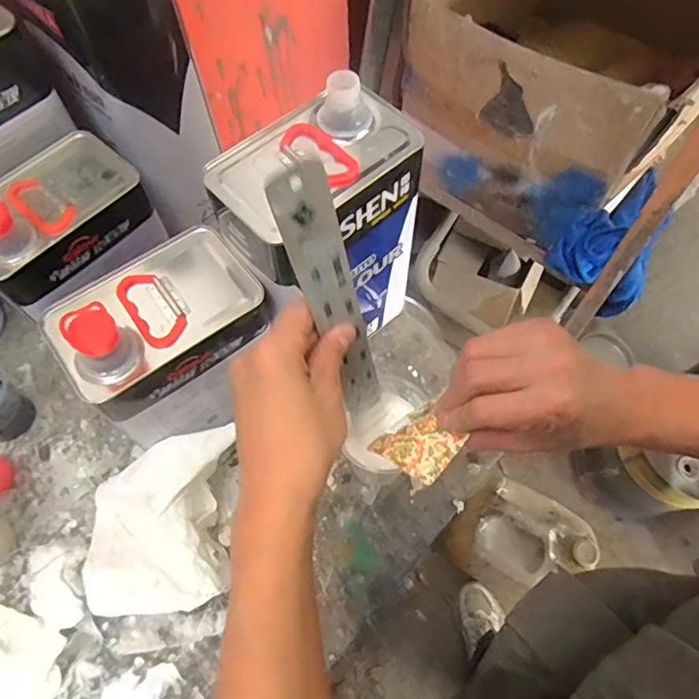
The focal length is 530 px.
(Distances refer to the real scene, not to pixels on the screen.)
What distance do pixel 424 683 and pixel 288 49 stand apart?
4.264ft

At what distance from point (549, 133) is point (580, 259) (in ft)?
0.608

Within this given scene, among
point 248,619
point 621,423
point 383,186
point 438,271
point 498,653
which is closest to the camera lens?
point 248,619

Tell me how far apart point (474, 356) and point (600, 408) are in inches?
3.22

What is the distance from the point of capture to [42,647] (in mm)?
477

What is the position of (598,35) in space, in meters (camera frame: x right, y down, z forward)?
(0.428, -0.539, 0.916)

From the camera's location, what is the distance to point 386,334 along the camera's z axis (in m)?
0.645

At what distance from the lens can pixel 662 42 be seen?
3.132 feet

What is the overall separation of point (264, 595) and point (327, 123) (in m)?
0.359

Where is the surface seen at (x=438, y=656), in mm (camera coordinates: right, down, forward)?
(208, 712, 1239)

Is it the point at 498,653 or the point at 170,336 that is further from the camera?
the point at 170,336

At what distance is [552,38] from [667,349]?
97.4cm

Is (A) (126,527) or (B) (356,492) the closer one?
(A) (126,527)

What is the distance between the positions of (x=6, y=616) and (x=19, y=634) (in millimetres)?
21

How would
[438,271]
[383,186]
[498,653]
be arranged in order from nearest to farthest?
[498,653] < [383,186] < [438,271]

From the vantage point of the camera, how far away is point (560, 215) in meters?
0.783

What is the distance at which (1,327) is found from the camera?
658 mm

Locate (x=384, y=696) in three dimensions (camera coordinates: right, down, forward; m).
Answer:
(0.080, 0.789, 1.213)

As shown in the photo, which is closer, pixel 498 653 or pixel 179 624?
pixel 498 653

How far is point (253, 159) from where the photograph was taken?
435 millimetres

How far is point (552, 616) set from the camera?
1.252ft

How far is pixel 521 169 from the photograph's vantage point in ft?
2.499

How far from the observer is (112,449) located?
59.0 centimetres
